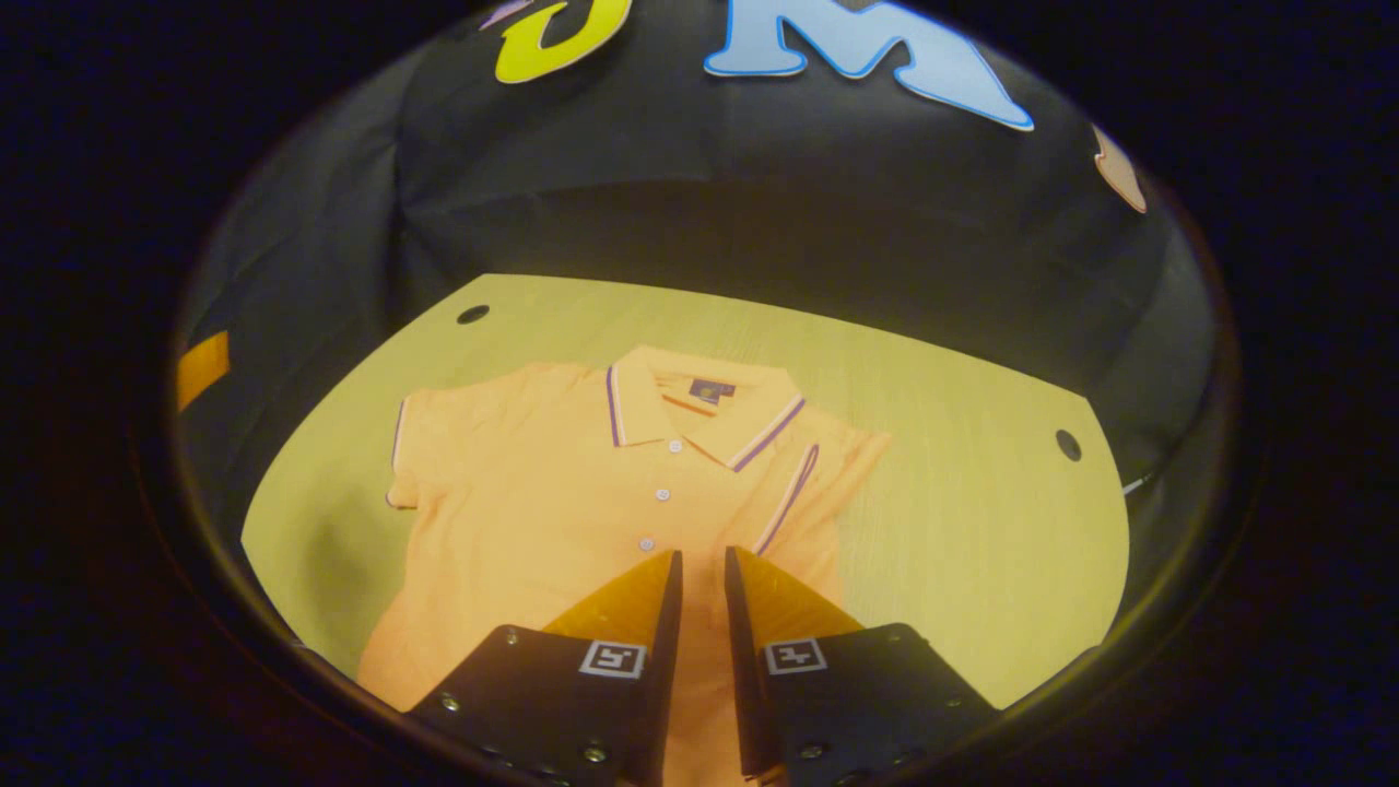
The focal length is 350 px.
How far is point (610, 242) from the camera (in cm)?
45.6
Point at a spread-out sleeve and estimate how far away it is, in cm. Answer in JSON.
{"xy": [459, 422], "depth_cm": 25.9}
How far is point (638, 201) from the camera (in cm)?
39.0
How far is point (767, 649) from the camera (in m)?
0.065
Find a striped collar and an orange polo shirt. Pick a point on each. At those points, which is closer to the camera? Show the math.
Striped collar: at (653, 373), depth ≈ 32.7 cm
Orange polo shirt: at (575, 468), depth ≈ 24.4 cm
Depths: 24.4 < 32.7
Answer: orange polo shirt
